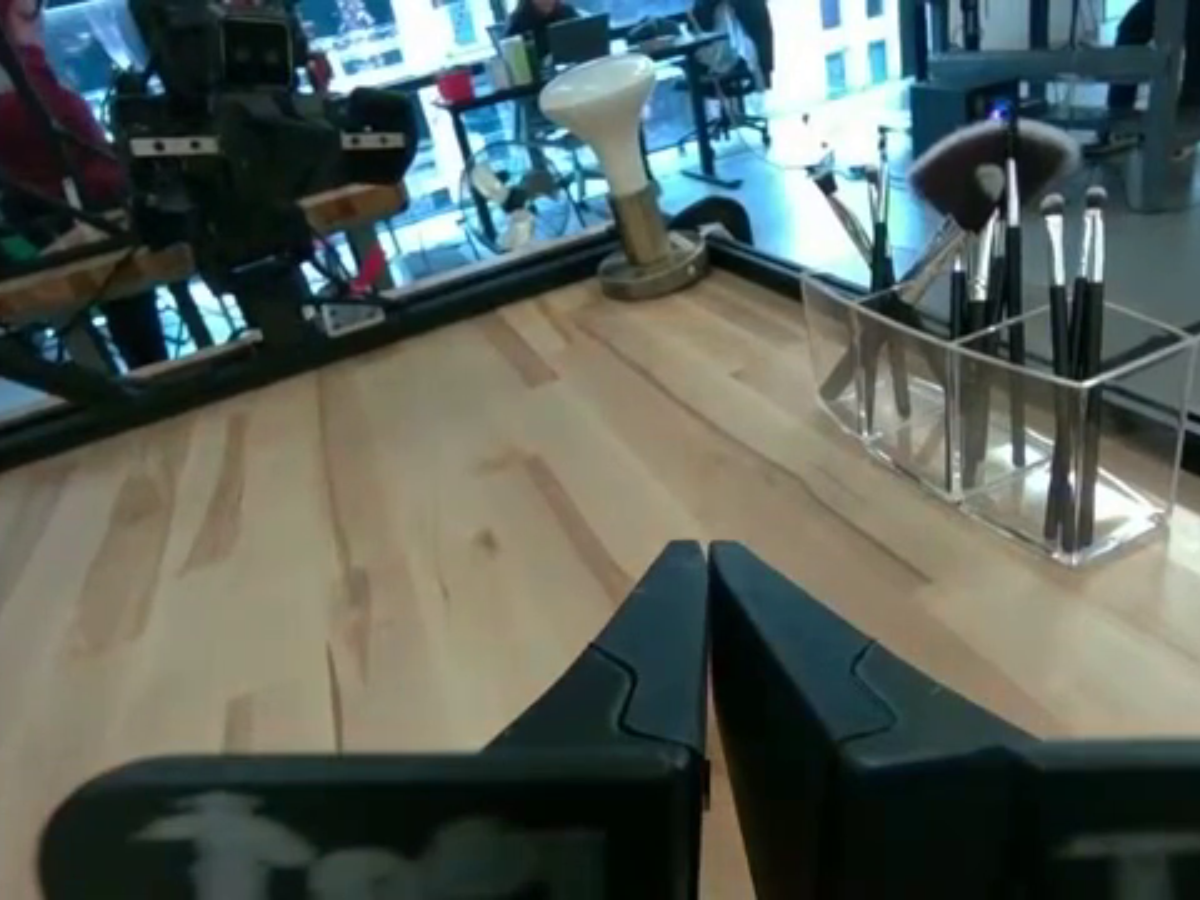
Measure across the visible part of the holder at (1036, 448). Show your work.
Actual span ≈ 17.2 cm
Opposite edges: (823, 408), (1182, 443)
Span in pixels = √((1182 - 823)² + (443 - 408)²) = 361 px
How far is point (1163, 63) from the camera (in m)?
2.823
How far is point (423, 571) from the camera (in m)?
0.399
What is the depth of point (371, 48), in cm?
399.2
